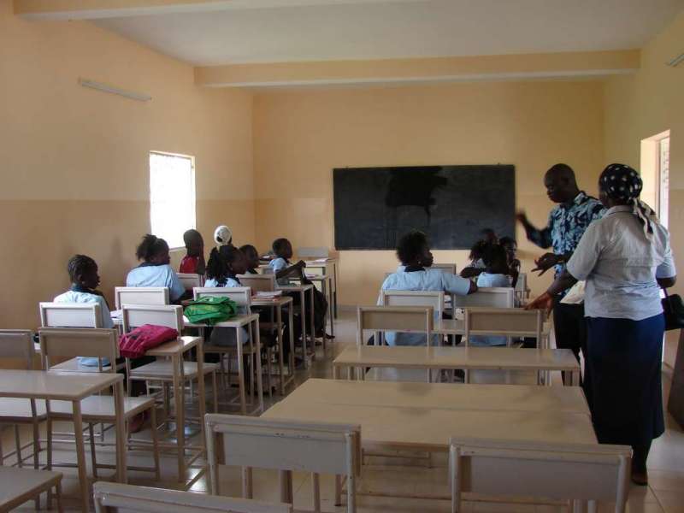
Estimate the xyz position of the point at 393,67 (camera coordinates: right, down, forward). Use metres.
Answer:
(0.58, -2.12, 7.24)

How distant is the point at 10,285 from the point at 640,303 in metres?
4.13

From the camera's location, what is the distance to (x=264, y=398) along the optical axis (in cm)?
482

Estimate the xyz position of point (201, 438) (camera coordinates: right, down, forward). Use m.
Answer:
(-0.85, 1.10, 3.90)

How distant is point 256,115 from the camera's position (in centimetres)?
918

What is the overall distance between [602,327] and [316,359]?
138 inches

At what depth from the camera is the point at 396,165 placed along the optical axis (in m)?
8.77

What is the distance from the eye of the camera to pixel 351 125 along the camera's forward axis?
8.88 metres

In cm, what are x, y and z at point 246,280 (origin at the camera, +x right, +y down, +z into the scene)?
(-78, 19, 526)

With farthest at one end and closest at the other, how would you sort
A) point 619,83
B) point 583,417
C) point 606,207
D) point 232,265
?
1. point 619,83
2. point 232,265
3. point 606,207
4. point 583,417

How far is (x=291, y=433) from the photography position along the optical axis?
164 centimetres

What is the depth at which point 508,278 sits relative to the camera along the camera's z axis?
192 inches

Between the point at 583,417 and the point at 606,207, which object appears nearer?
the point at 583,417

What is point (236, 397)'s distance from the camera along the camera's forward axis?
188 inches

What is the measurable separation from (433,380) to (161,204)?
15.2ft

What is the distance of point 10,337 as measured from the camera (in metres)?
3.04

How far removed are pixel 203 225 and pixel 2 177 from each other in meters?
3.21

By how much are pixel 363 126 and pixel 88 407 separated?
6.49 m

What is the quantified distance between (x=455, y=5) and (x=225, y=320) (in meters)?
3.19

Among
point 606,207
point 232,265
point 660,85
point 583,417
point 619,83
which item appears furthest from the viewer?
point 619,83

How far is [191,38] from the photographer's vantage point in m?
6.23

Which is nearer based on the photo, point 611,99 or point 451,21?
point 451,21

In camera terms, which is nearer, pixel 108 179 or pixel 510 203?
pixel 108 179
